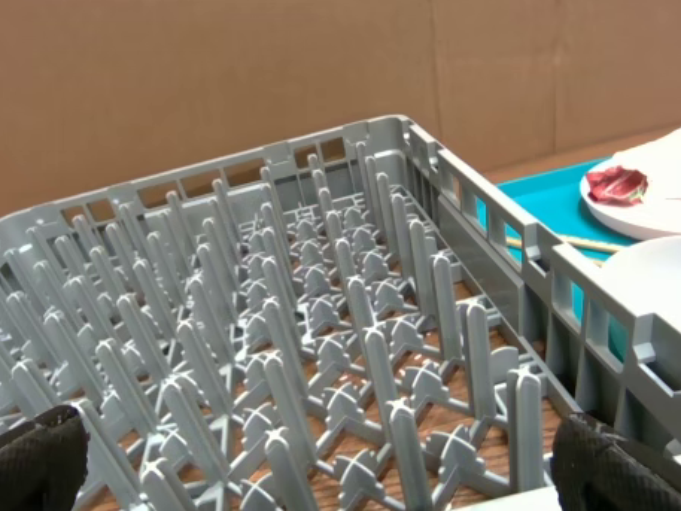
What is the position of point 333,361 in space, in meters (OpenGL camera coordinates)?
(-0.006, -0.075, -0.344)

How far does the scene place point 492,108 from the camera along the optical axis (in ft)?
1.946

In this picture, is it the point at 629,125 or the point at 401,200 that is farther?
the point at 629,125

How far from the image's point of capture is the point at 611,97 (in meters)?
0.608

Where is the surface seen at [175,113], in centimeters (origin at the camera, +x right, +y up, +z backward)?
(-19.2, 16.4, -55.5)

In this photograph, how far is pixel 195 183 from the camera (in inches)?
22.74

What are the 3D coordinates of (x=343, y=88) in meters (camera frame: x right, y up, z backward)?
(0.003, 0.192, -0.559)

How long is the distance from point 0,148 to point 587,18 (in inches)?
27.54

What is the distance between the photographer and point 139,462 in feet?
1.007

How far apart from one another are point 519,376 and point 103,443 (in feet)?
0.702

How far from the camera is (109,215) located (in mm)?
576

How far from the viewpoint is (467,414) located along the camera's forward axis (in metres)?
0.292

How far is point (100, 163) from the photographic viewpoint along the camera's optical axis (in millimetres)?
577

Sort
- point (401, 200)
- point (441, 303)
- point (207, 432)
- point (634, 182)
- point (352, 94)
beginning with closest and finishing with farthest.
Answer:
1. point (207, 432)
2. point (441, 303)
3. point (401, 200)
4. point (634, 182)
5. point (352, 94)

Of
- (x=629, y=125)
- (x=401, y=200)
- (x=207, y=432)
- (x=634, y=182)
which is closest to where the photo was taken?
(x=207, y=432)

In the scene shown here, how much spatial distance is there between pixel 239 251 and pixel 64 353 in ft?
0.720

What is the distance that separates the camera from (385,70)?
554 mm

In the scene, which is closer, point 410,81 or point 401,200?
point 401,200

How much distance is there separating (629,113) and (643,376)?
52.6 centimetres

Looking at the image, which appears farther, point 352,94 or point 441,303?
point 352,94

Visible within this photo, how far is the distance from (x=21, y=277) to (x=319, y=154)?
0.368 meters

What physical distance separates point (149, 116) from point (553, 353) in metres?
0.489

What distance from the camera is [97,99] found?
540 mm
